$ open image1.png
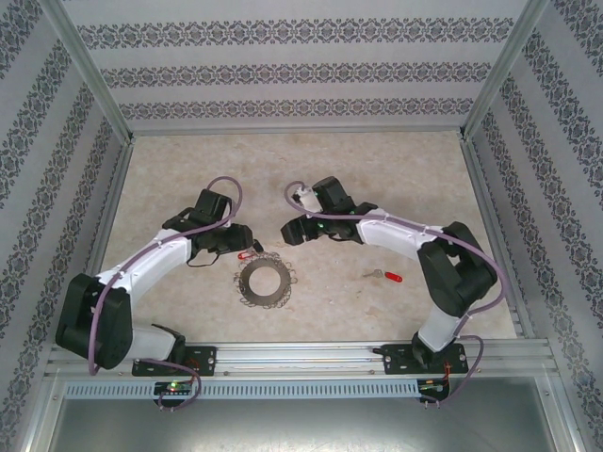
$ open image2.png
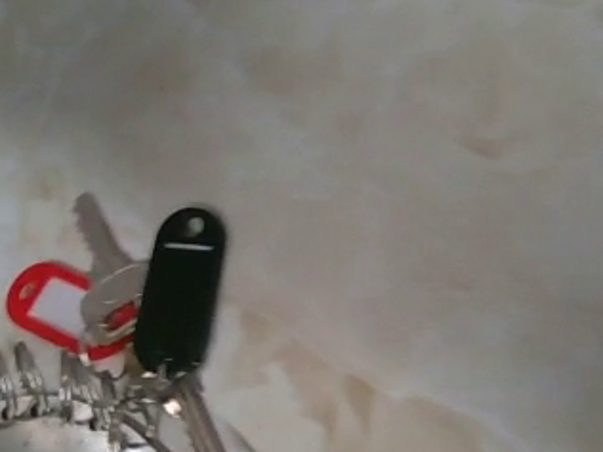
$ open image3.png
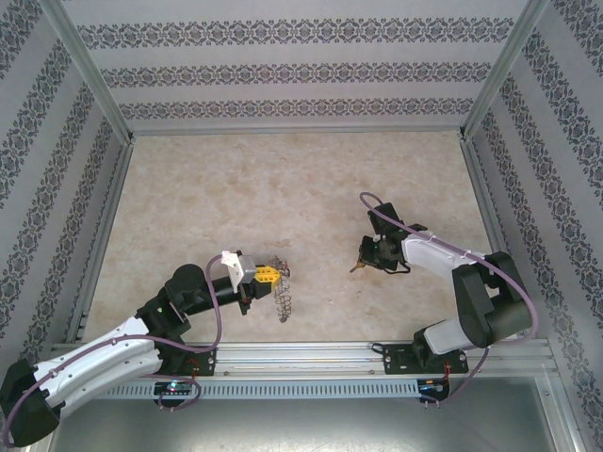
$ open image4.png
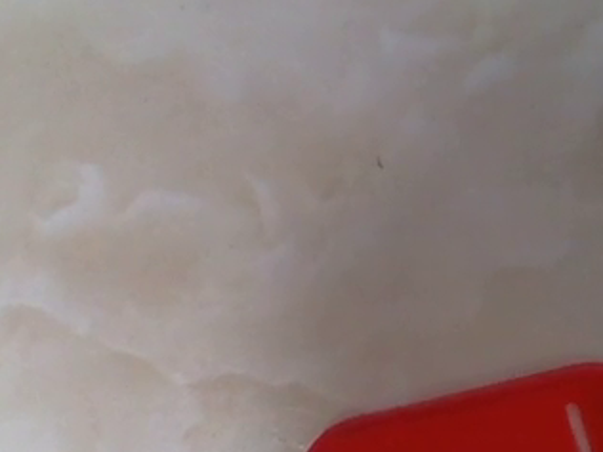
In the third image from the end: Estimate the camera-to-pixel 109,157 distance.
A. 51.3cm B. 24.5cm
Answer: B. 24.5cm
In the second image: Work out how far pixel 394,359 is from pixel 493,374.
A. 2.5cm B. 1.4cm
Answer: A. 2.5cm
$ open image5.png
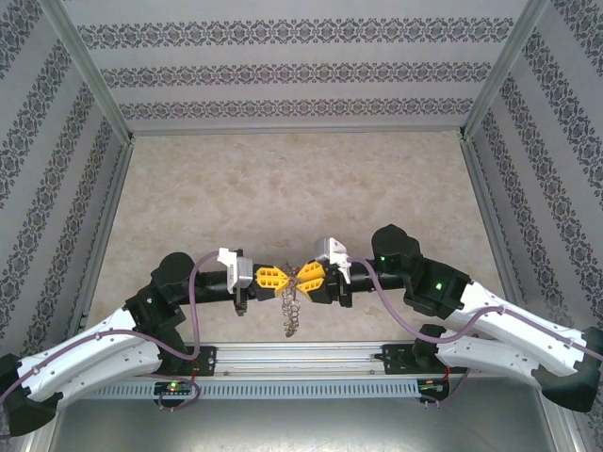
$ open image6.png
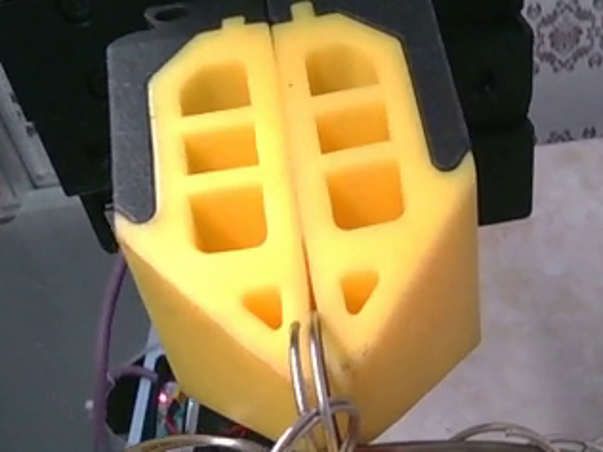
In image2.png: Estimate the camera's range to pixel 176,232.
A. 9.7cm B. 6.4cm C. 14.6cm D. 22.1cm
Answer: D. 22.1cm
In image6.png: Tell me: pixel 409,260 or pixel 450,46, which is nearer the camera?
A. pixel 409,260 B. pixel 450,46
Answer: A. pixel 409,260
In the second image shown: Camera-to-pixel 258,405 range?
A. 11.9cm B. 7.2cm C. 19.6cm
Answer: C. 19.6cm
